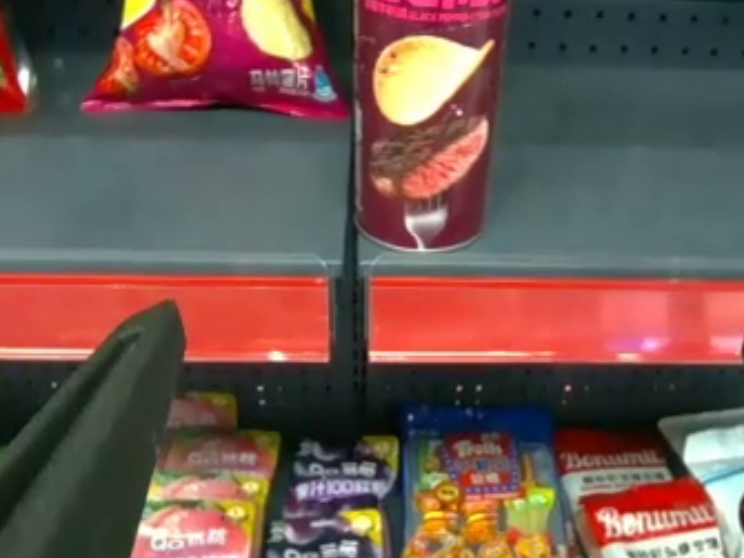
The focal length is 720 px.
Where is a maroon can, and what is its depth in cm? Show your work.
Location: (434, 96)
Edges: (358, 101), (496, 101)
Span in pixels = 496 − 358 = 138 px
Actual span ≈ 6.0 cm
Depth = focal length × actual span ÷ span in pixels = 720 × 6.0 ÷ 138 = 31.3 cm
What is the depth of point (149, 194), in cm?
37.4
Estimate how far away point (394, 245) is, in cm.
34.3
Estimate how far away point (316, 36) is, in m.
0.457
